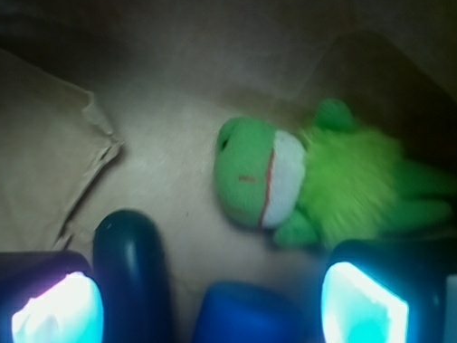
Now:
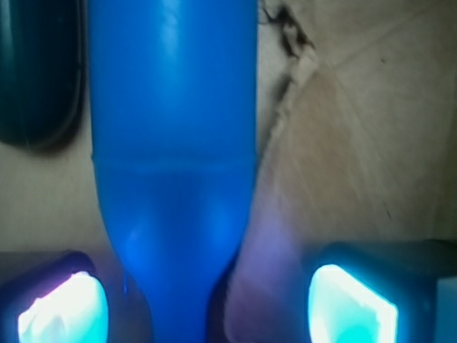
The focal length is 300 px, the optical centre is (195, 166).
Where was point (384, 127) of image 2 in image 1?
out of view
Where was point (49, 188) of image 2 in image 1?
out of view
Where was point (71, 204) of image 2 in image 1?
out of view
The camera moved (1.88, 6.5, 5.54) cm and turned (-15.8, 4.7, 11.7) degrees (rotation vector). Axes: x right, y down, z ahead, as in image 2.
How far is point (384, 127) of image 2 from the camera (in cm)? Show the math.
Match in image 1: out of view, so can't triangulate
Depth by eye ≈ 8.1 cm
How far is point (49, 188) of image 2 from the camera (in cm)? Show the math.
Match in image 1: out of view, so can't triangulate
Depth by eye ≈ 7.5 cm
